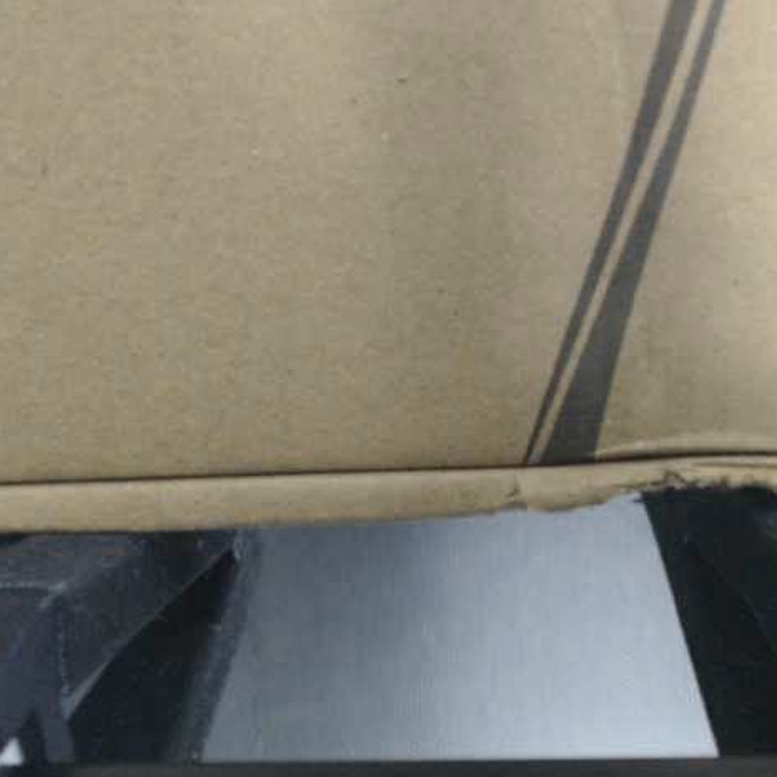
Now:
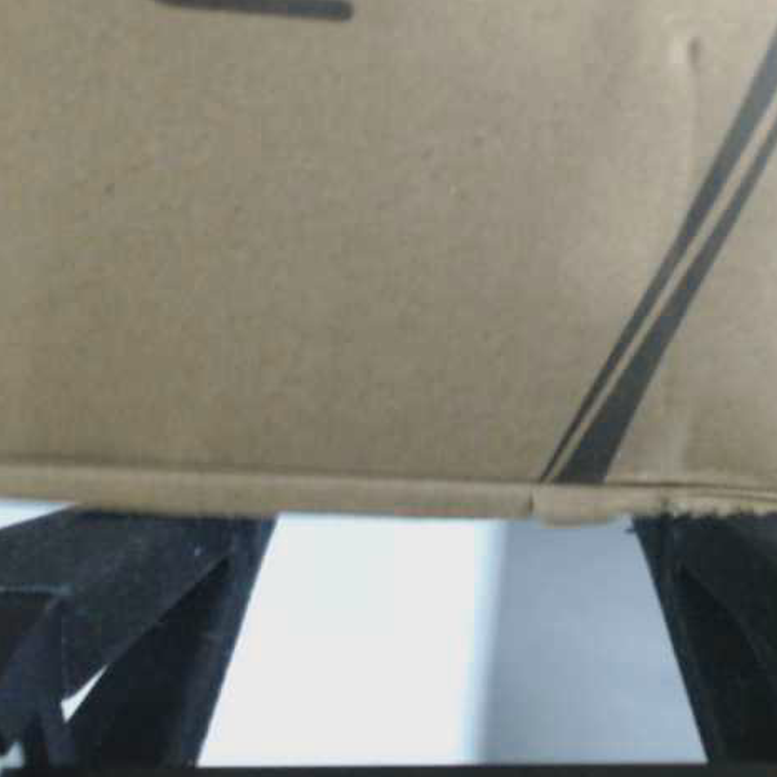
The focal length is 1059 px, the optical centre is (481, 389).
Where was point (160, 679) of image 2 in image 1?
on the gripper
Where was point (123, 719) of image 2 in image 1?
on the gripper
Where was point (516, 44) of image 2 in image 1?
out of view
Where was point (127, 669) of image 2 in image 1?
on the gripper
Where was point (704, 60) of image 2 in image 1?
out of view
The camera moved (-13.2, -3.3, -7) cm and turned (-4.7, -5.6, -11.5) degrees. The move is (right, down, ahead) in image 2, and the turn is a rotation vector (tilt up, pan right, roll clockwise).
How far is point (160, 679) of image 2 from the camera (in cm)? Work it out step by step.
Same point in image 1: it moves with the camera, so can't triangulate
Estimated depth ≈ 12.6 cm
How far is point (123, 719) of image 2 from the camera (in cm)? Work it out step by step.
Same point in image 1: it moves with the camera, so can't triangulate
Estimated depth ≈ 12.1 cm
